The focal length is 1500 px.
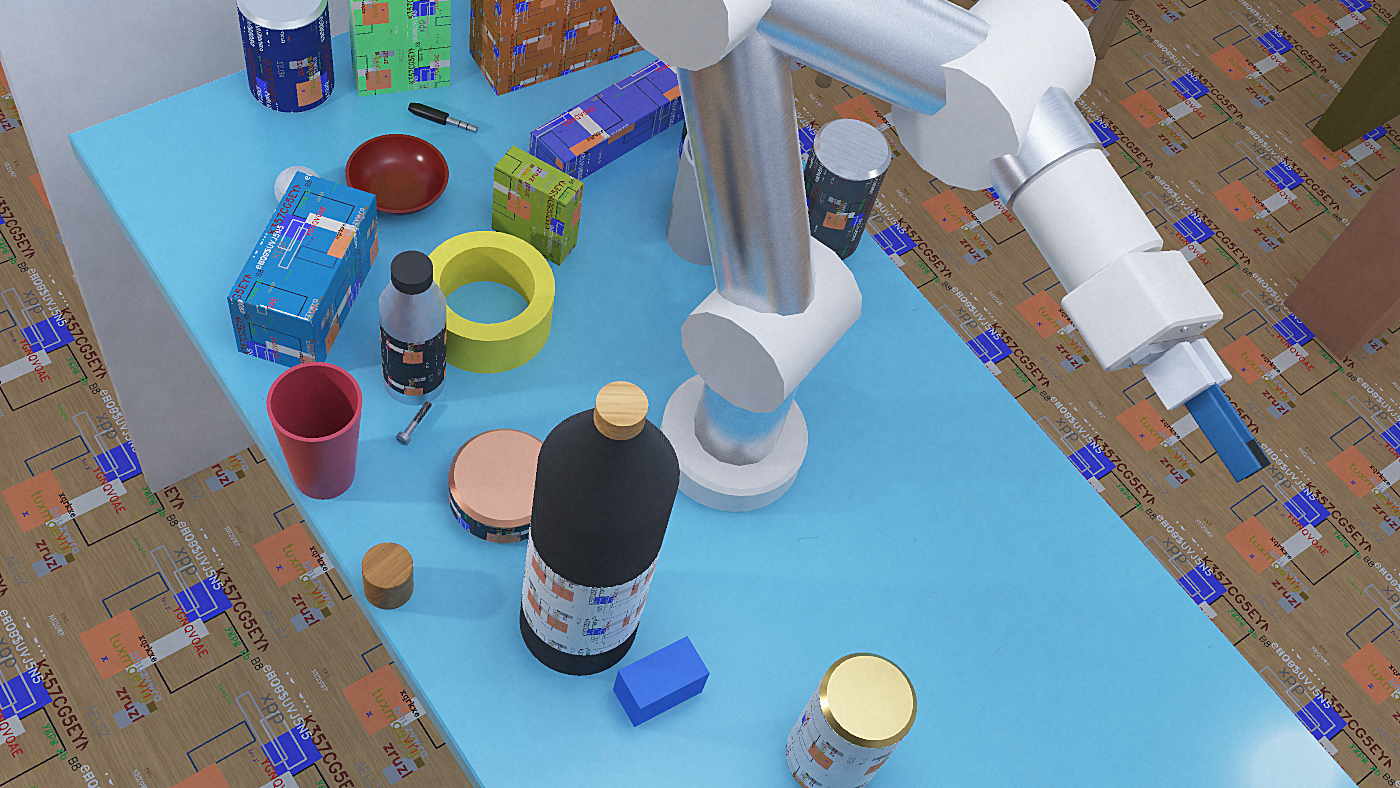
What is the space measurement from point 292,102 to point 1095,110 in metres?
1.735

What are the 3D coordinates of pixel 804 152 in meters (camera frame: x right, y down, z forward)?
(0.175, -0.404, 2.507)

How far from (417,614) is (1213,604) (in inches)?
56.55

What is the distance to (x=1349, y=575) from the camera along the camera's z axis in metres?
2.227

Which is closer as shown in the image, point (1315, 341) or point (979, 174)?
point (979, 174)

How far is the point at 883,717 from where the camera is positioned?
0.979 metres

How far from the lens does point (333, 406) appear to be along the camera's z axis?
111.0cm

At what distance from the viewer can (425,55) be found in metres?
1.326

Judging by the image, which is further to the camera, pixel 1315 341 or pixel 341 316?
pixel 1315 341

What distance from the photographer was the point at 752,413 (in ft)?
3.600

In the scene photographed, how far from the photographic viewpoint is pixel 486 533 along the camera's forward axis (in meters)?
1.122

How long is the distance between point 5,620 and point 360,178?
96.6cm

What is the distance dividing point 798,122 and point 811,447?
1.412m

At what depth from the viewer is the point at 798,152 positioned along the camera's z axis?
3.100ft

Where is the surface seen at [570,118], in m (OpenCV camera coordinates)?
(-0.114, -0.242, 1.317)

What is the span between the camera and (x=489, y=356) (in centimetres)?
119.3

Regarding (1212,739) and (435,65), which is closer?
(1212,739)

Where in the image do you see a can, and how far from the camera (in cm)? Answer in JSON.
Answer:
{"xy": [844, 182], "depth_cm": 122.9}
